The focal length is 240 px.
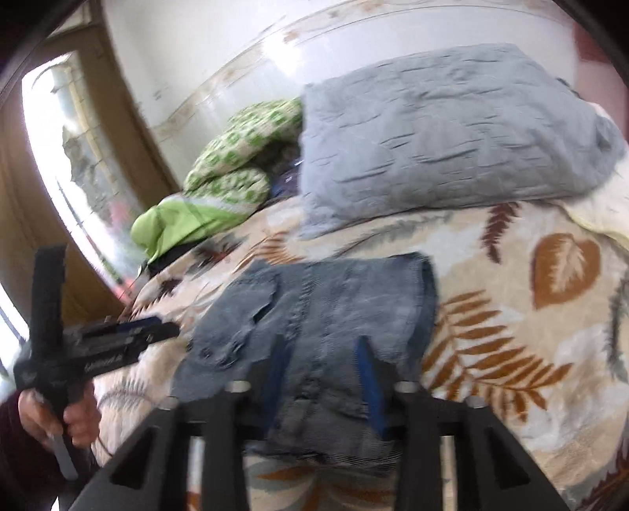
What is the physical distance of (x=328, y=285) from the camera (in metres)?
0.220

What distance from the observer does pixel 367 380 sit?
91mm

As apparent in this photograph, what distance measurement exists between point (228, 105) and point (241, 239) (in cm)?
67.4

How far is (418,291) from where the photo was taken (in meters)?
0.187

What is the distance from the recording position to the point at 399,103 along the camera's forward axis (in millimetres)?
311

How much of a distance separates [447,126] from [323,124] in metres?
0.246

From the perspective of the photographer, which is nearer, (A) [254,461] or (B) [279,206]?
(A) [254,461]

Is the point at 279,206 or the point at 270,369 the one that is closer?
the point at 270,369

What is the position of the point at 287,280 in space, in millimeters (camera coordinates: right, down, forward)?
(-33, 4, 248)

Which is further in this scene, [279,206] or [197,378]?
[279,206]

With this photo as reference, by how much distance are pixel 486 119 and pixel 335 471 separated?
0.436 meters

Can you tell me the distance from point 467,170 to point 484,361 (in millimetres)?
250

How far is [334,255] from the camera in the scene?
0.358 meters

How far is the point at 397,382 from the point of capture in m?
0.082

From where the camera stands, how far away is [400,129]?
0.982ft

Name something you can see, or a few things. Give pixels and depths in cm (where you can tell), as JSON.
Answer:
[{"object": "jeans", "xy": [334, 303], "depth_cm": 20.4}, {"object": "window", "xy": [71, 157]}]

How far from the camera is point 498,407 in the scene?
0.388 ft

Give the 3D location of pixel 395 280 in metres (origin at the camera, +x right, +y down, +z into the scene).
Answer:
(0.065, 0.003, 0.199)
